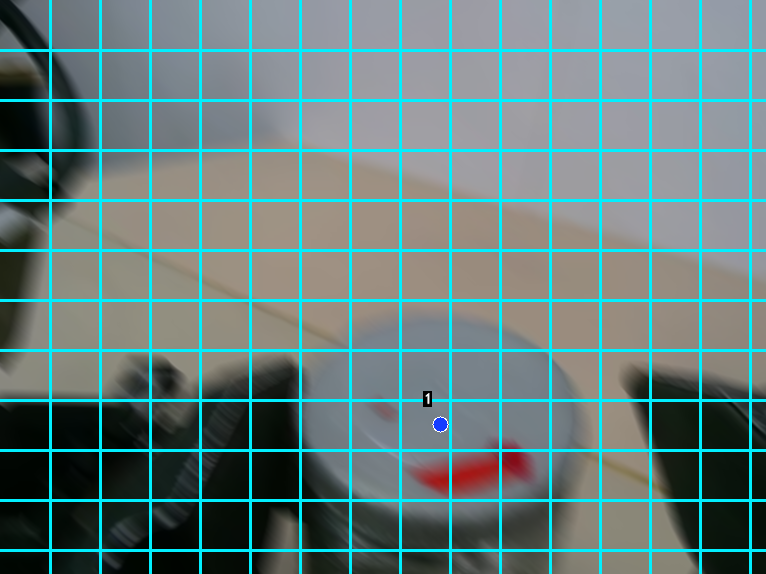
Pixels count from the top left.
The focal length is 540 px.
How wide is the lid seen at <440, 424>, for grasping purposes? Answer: about 41 mm
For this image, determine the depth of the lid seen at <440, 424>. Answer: about 79 mm
